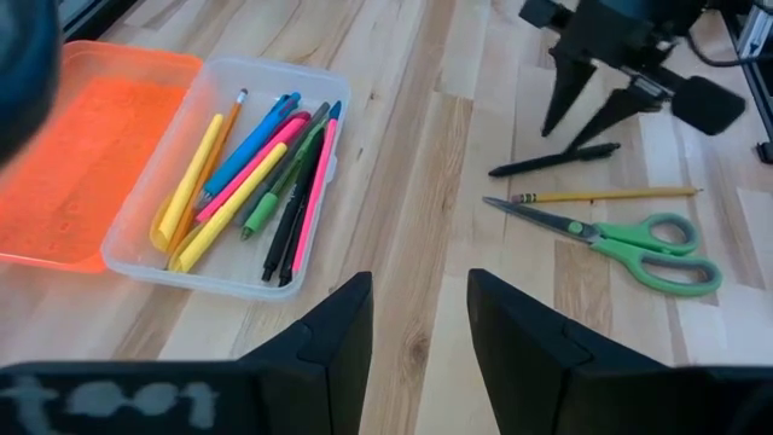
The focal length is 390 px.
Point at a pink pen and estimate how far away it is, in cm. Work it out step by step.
Pixel: (296, 121)
Endpoints: (197, 220), (305, 113)
Size in pixels = √((305 - 197)² + (220 - 113)²) = 152 px
Actual size ≈ 13.3 cm
Depth = focal length · actual size / size in pixels = 390 · 13.3 / 152 = 34.1 cm
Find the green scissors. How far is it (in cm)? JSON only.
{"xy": [629, 243], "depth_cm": 32.6}
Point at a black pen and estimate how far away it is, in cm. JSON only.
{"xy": [304, 180], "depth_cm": 31.8}
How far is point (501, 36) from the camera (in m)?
0.475
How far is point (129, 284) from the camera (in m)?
0.279
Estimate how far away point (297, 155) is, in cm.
33.7
